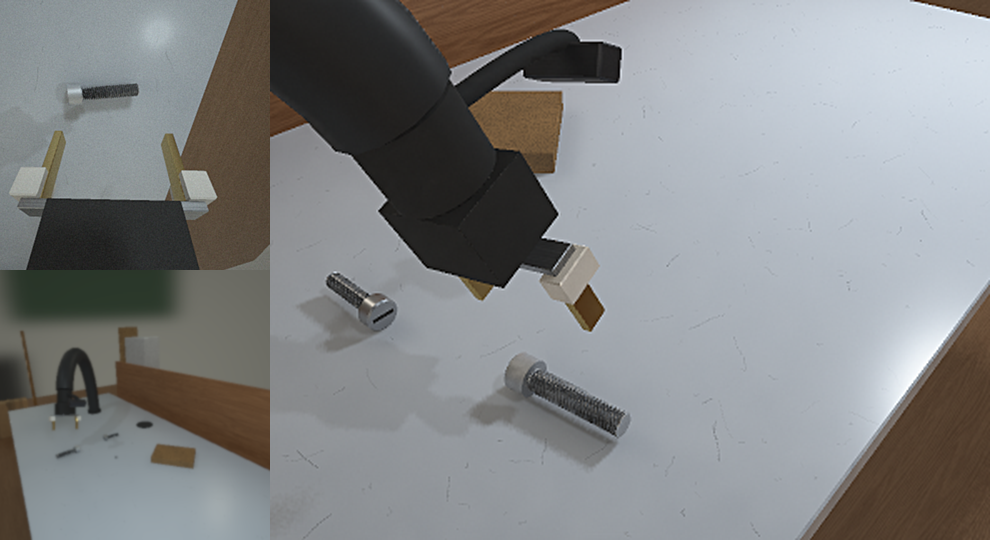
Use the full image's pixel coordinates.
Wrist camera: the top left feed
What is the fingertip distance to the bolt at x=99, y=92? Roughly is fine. Looks like 9 centimeters.
